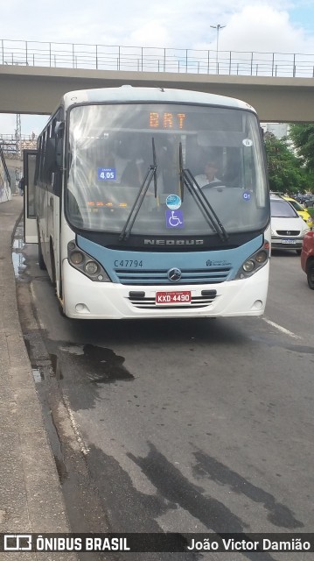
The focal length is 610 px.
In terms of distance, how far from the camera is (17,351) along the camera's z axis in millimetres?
6727

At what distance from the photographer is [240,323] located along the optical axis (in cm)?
880

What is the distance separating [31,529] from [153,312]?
12.9ft

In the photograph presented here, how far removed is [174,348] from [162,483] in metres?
3.39

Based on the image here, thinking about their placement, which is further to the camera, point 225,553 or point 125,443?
point 125,443

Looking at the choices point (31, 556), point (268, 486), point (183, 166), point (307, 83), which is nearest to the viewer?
point (31, 556)

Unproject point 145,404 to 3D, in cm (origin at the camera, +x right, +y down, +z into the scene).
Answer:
(-10, 112, 551)

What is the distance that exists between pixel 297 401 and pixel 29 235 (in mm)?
10078

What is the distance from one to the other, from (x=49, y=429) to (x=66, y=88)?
3028 cm

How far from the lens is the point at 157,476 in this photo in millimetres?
4164

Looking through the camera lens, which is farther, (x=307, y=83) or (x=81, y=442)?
(x=307, y=83)

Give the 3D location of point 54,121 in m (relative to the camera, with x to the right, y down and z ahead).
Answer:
(-1.57, -2.44, 9.38)

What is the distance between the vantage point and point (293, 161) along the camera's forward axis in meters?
57.7

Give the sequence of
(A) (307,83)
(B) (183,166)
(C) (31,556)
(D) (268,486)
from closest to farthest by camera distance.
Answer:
(C) (31,556)
(D) (268,486)
(B) (183,166)
(A) (307,83)

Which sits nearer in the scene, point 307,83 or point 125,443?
point 125,443

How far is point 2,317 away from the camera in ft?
27.3

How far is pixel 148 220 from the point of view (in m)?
6.98

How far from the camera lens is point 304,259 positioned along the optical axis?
40.7 ft

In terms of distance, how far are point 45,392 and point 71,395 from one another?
0.26 metres

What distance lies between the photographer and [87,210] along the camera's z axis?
7.01m

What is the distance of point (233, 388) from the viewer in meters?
5.96

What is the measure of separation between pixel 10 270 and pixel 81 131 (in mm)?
5984

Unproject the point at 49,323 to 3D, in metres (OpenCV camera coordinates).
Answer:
(-1.53, 0.60, 8.68)
